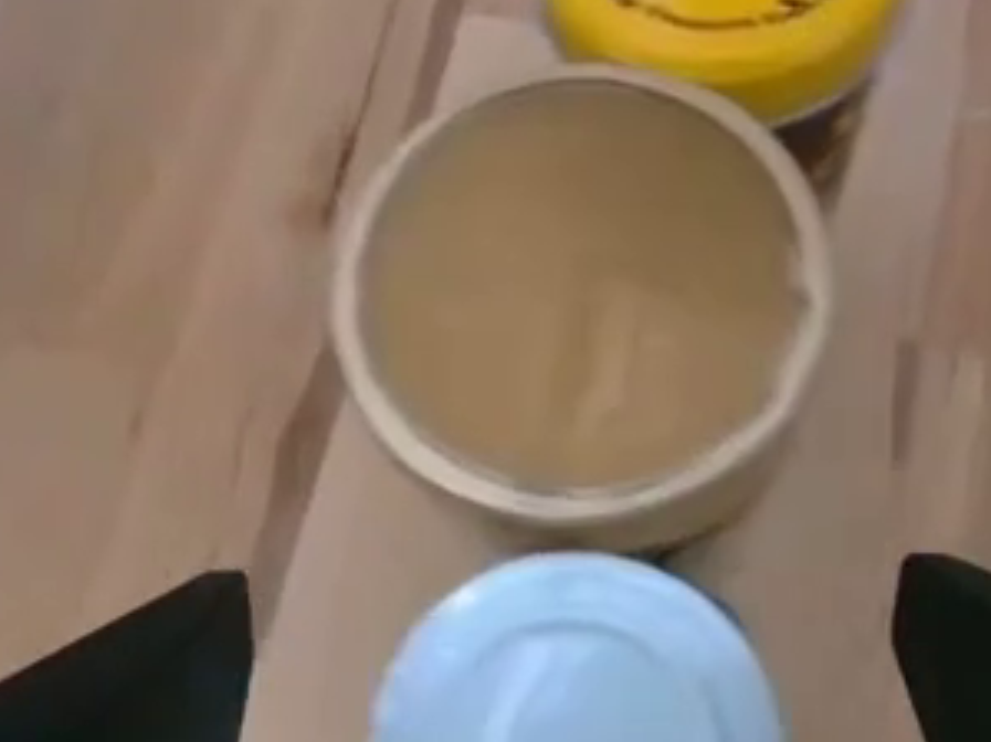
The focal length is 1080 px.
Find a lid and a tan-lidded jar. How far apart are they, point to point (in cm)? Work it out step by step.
Lid: at (575, 713), depth ≈ 11.5 cm
Tan-lidded jar: at (581, 260), depth ≈ 13.0 cm
Offset across the image ≈ 5.1 cm
Depth offset = 13.0 - 11.5 = 1.5 cm
Total distance = √(offset across the image² + depth offset²) = √(5.1² + 1.5²) = 5.3 cm
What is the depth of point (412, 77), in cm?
26.9
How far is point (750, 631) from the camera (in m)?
0.22
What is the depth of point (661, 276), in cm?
12.8
